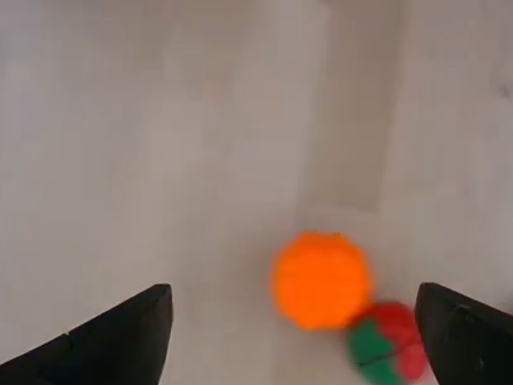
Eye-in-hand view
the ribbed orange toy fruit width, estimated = 1.8 inches.
